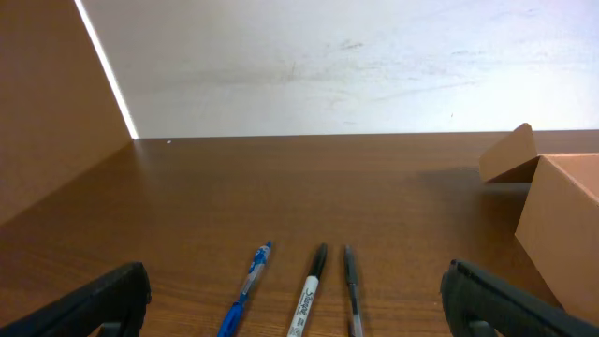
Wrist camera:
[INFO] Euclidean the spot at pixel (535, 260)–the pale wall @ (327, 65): 429 millimetres
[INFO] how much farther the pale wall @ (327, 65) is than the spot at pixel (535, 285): 286 millimetres
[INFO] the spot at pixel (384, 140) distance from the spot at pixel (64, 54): 620 millimetres
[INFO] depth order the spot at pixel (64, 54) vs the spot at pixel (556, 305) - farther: the spot at pixel (64, 54)
